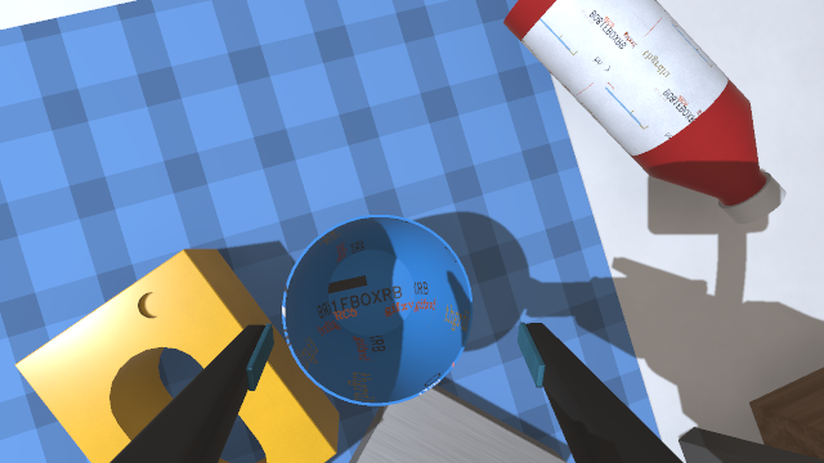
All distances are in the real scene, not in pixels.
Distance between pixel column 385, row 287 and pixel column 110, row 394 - 5.6 in
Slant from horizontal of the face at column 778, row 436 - 90°
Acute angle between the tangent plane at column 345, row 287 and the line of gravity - 90°
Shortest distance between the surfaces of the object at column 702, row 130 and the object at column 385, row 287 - 4.9 in
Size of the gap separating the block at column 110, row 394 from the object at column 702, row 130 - 8.1 in
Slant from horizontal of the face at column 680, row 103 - 25°
